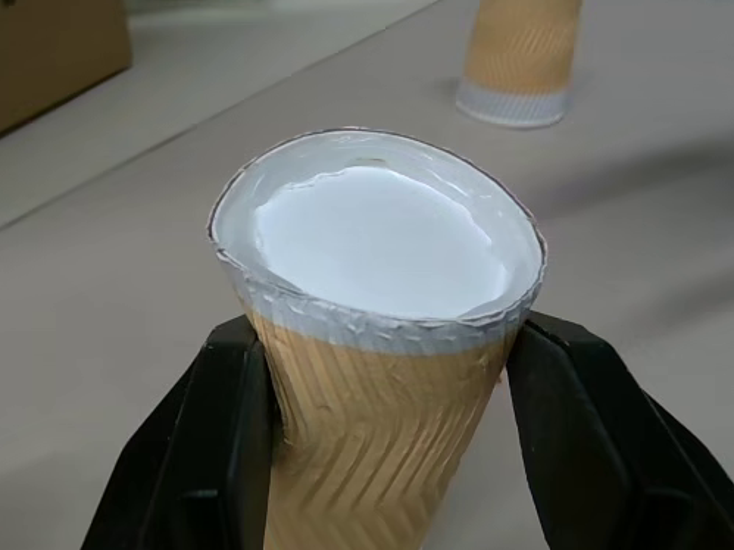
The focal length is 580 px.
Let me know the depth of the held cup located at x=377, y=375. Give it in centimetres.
7.7 centimetres
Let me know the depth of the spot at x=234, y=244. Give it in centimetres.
8.9 centimetres
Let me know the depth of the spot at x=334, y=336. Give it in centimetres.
7.5 centimetres
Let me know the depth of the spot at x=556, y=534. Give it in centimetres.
7.8 centimetres
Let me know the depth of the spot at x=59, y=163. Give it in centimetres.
29.3 centimetres
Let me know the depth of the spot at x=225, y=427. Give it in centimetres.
6.5 centimetres
